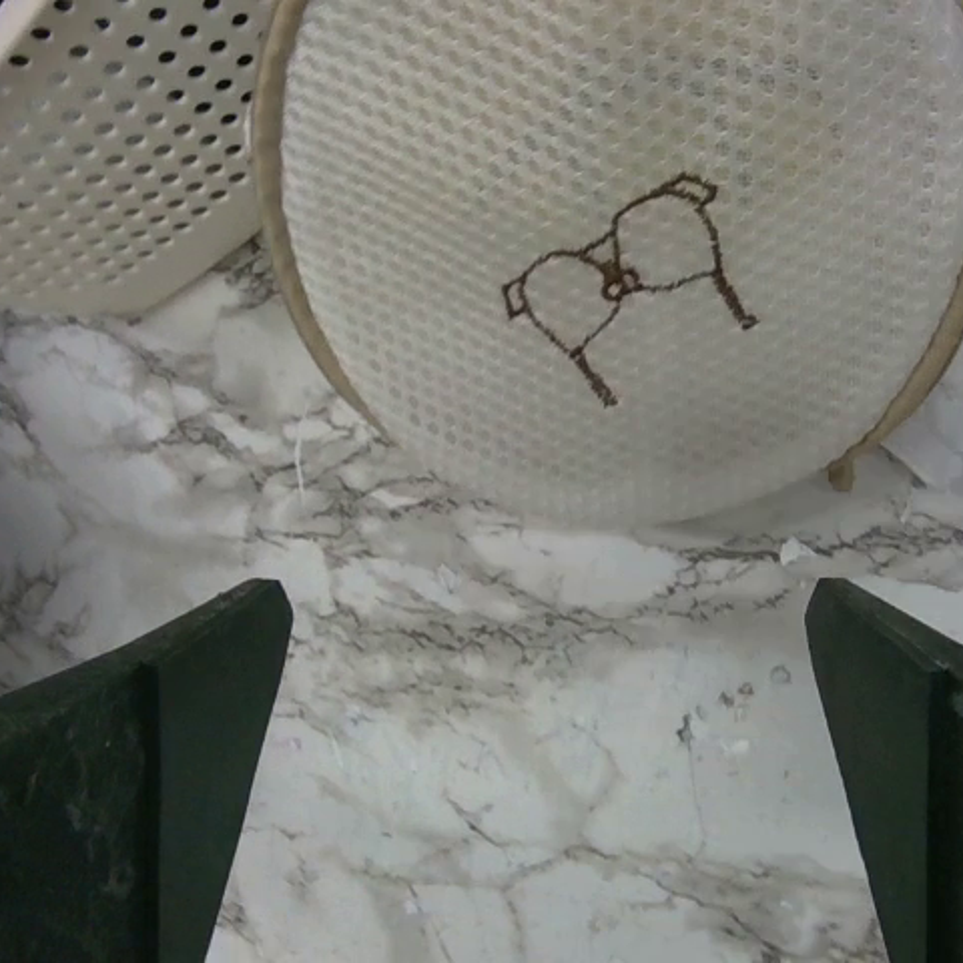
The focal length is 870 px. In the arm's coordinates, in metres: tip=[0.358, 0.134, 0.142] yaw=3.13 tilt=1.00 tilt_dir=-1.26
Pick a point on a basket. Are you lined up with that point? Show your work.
Basket: at (29, 185)
Spot straight below the gripper: (743, 564)
Offset right in the picture: about -0.189 m
Offset up in the picture: about 0.116 m
Picture right, in the arm's axes = (cos(yaw), sin(yaw)) = (cos(3.13), sin(3.13)) = (-1.000, 0.012)
Picture up, in the arm's axes = (-sin(yaw), cos(yaw)) = (-0.012, -1.000)
Move = offset right * picture right + offset up * picture up = -0.189 * (-1.000, 0.012) + 0.116 * (-0.012, -1.000) = (0.188, -0.118) m
Goal = tip + move = (0.358, 0.134) + (0.188, -0.118) = (0.546, 0.016) m
Length of the move = sqrt(0.188^2 + (-0.118)^2) = 0.222 m
Lined up (within 0.02 m)? 0.222 >= 0.02, so no
